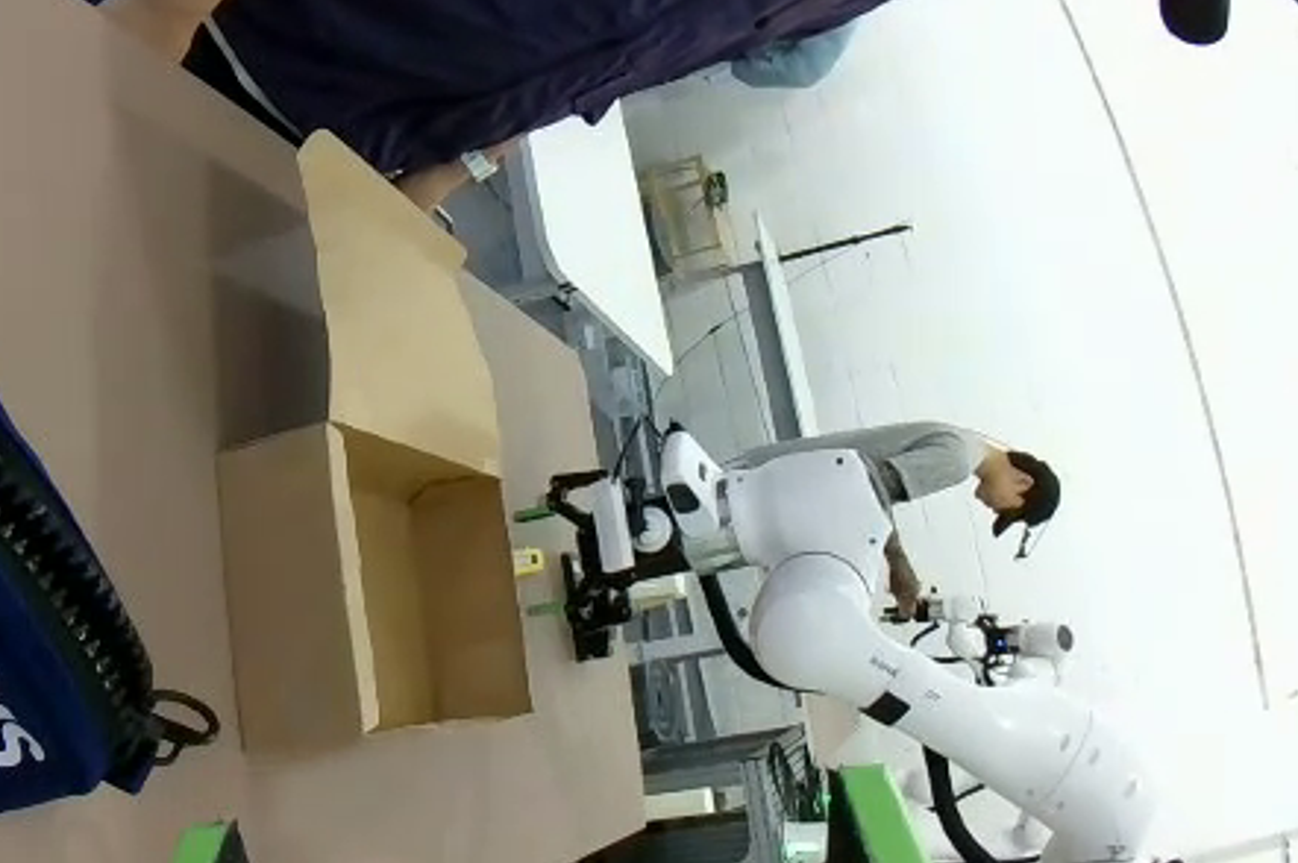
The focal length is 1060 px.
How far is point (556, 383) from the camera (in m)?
1.218
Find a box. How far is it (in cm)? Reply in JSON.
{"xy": [315, 573], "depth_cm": 59.0}
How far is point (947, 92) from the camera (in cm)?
417.4
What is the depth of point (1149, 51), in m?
3.750
